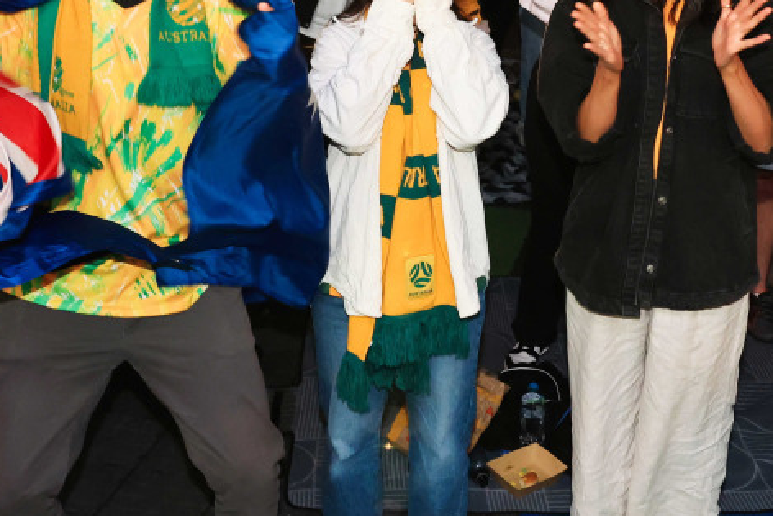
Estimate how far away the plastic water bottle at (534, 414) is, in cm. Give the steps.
Opposite edges: (532, 382), (532, 444)
True size across the line of sight ≈ 21.5 cm
Apparent size = 444 - 382 = 62 px
Focal length ≈ 1240 px
Distance = focal length * true size / apparent size = 1240 * 21.5 / 62 = 430.0 cm
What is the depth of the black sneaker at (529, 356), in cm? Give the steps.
Opposite edges: (505, 360), (546, 360)
True size across the line of sight ≈ 15.5 cm
Apparent size = 546 - 505 = 41 px
Distance = focal length * true size / apparent size = 1240 * 15.5 / 41 = 468.8 cm
